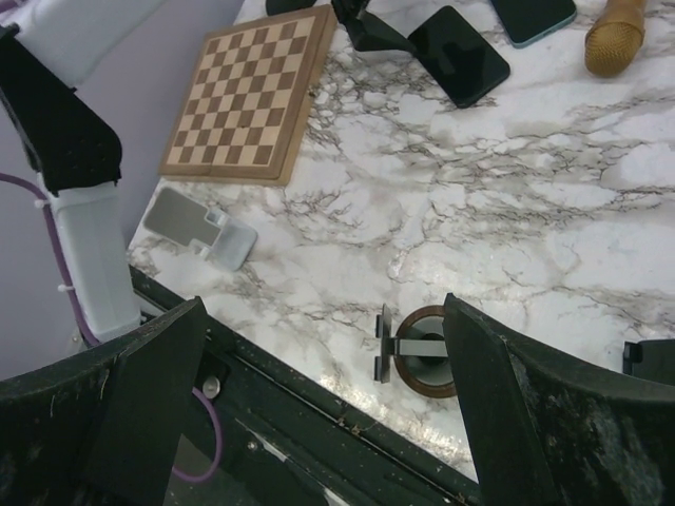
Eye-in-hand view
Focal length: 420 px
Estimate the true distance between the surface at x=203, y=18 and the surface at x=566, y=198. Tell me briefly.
My estimate is 72.3 cm.
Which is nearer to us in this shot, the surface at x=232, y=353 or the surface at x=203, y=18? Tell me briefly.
Closer: the surface at x=232, y=353
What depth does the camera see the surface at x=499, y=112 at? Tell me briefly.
46.6 cm from the camera.
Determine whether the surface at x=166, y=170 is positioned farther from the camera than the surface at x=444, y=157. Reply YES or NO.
YES
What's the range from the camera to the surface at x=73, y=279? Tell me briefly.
Close to 43.1 cm.
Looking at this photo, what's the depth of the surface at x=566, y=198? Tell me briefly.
Roughly 40.7 cm.
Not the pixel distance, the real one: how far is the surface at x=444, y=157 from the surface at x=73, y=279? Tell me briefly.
Straight line: 43.0 cm.
